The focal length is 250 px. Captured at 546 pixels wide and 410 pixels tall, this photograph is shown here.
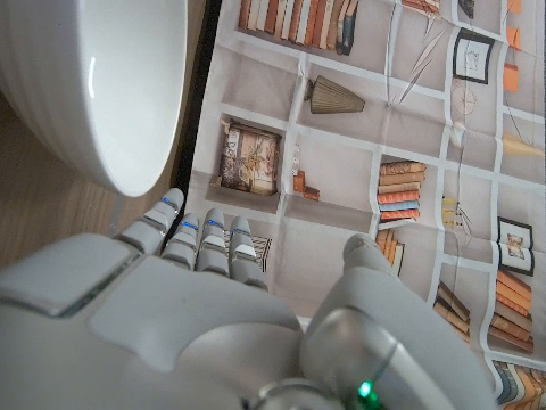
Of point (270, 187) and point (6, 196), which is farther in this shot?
point (270, 187)

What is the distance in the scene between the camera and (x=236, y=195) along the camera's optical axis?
0.50m

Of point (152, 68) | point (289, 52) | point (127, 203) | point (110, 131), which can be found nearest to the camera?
point (110, 131)

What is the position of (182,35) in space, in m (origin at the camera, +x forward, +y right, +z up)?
(0.193, -0.069, 0.118)

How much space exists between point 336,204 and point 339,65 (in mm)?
288

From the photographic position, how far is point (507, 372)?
22.13 inches

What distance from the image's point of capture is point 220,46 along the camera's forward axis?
0.52m

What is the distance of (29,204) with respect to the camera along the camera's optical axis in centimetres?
15.0

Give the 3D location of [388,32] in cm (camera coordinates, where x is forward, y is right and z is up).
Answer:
(61.2, 26.7, 37.0)

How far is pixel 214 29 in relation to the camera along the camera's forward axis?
53.5 cm

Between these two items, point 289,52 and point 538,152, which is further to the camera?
point 538,152

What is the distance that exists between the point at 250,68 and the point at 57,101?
1.647 ft

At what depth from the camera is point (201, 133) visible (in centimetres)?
49.6

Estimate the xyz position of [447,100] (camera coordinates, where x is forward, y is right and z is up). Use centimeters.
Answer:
(62.4, 41.3, 22.7)

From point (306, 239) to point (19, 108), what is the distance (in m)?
0.47

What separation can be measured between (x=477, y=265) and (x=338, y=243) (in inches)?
13.03

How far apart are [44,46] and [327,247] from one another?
0.51 meters

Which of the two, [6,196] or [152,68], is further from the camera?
[152,68]

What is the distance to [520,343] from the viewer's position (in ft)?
1.94

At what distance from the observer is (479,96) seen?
0.64 m

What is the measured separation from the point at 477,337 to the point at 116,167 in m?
0.76

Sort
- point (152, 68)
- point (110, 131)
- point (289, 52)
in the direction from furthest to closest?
point (289, 52) > point (152, 68) > point (110, 131)

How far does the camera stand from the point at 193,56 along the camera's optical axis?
19.75 inches
